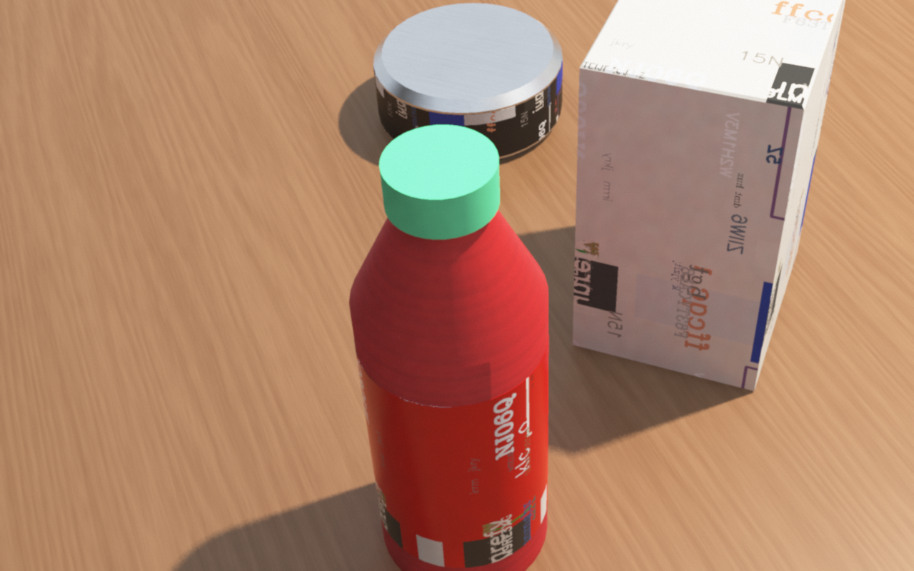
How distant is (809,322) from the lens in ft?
1.578

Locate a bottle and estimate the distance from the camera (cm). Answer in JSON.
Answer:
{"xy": [453, 361], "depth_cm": 32.7}

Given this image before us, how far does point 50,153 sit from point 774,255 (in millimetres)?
340

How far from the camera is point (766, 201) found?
39.8cm

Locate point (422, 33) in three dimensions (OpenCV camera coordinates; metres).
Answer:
(-0.016, -0.115, 0.574)

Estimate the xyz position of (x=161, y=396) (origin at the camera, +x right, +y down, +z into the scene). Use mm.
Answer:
(-110, 41, 469)

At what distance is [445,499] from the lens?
368 mm

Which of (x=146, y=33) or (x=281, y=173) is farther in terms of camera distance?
(x=146, y=33)

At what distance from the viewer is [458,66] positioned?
0.554m

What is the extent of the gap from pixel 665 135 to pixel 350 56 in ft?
0.878

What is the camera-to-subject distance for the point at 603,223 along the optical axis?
43.0cm

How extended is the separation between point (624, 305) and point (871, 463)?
0.100m

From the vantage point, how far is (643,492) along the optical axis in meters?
0.428

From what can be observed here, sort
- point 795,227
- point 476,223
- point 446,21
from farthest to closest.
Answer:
point 446,21, point 795,227, point 476,223

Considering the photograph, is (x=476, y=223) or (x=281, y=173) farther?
(x=281, y=173)

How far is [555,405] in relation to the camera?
18.00 inches

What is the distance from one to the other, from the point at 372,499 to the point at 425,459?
3.18 inches

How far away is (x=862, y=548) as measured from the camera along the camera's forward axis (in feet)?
1.338
